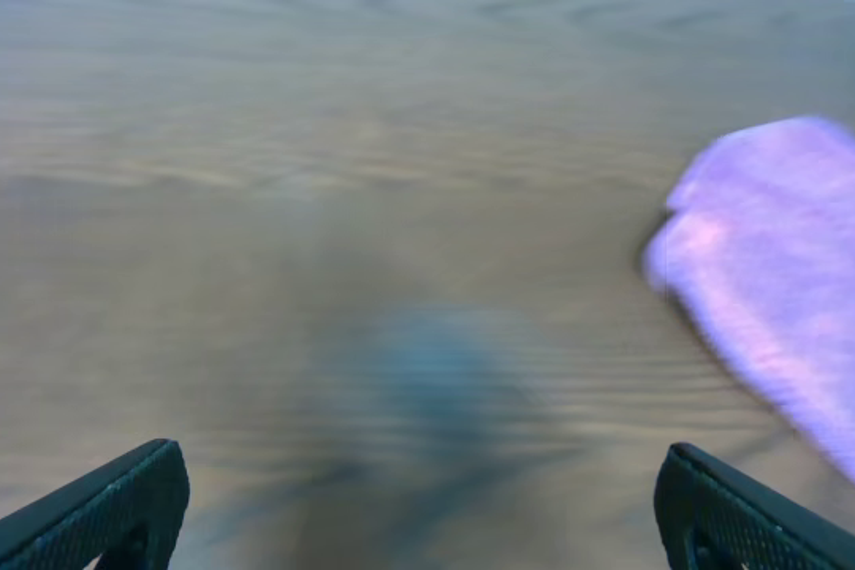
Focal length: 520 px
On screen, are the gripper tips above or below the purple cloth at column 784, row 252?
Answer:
Below.
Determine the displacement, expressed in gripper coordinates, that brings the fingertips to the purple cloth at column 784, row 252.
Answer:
24.9 centimetres right, 5.9 centimetres down and 25.0 centimetres forward.
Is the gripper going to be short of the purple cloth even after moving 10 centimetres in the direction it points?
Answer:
Yes.
